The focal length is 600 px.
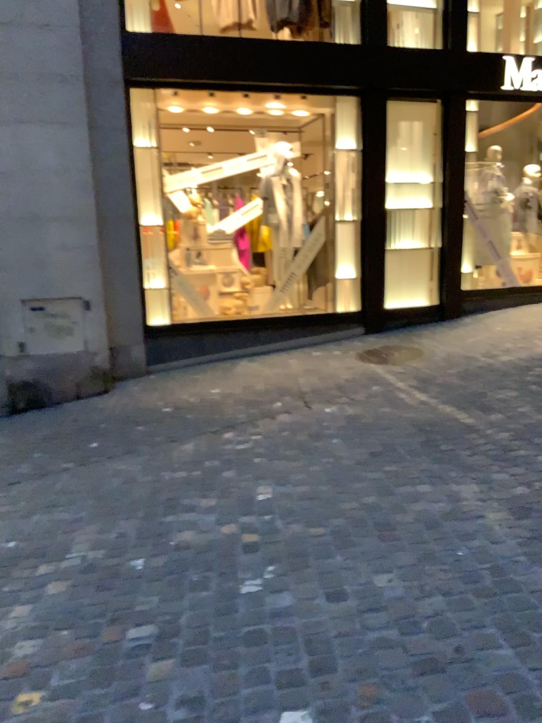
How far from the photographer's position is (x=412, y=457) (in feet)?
11.4

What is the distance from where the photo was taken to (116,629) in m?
2.18

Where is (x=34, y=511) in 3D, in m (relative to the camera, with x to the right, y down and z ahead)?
(-1.34, 0.89, 3.42)

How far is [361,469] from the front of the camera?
134 inches

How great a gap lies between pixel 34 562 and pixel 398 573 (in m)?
1.67

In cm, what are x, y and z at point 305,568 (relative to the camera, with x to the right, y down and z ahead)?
(14, 86, 243)

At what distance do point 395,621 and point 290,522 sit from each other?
898mm

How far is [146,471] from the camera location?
151 inches

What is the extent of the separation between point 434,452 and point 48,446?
2854mm

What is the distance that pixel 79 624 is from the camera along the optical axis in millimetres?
2250

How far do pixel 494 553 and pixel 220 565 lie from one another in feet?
3.61

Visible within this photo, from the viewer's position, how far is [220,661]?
194 centimetres

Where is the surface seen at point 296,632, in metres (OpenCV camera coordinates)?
(0.09, 0.93, 2.02)

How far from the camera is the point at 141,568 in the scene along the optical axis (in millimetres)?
2607

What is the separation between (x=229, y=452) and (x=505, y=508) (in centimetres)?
186

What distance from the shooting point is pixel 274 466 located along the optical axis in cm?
363

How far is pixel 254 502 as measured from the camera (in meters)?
3.13
